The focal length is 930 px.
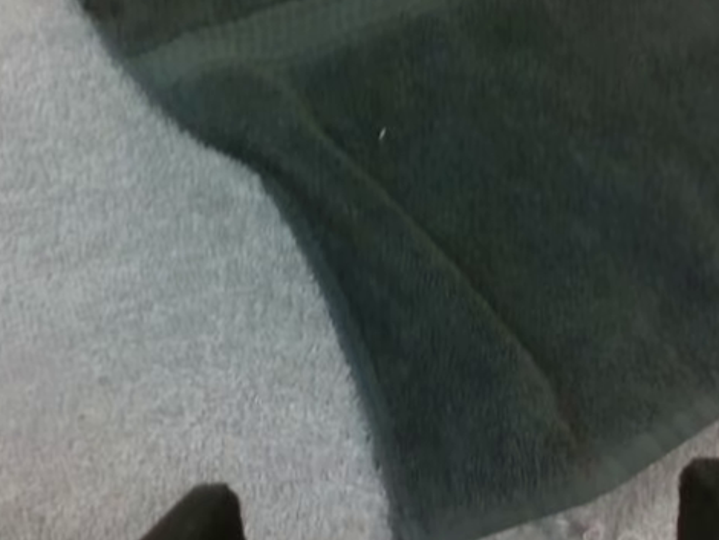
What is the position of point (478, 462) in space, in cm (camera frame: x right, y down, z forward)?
(4.0, 6.5, 31.2)

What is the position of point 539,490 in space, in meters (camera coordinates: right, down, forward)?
(0.061, 0.074, 0.311)

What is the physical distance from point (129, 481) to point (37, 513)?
0.028 meters

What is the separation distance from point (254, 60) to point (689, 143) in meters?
0.180

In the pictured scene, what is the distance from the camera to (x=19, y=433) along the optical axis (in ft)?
0.978

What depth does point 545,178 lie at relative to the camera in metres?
0.364

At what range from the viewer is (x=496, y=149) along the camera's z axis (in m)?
0.366

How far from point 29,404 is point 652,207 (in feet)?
0.783

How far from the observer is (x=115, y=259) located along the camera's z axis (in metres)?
0.324

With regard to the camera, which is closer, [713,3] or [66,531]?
[66,531]

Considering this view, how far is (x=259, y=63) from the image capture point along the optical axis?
363 mm

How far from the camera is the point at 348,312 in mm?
329

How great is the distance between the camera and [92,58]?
35.2 cm

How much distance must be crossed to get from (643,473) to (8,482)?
209 mm

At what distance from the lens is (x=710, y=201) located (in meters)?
0.372

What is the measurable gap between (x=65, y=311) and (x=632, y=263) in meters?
0.206

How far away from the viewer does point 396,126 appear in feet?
1.193

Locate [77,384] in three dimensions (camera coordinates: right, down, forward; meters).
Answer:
(-0.090, 0.037, 0.306)

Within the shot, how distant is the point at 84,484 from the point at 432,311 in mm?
126
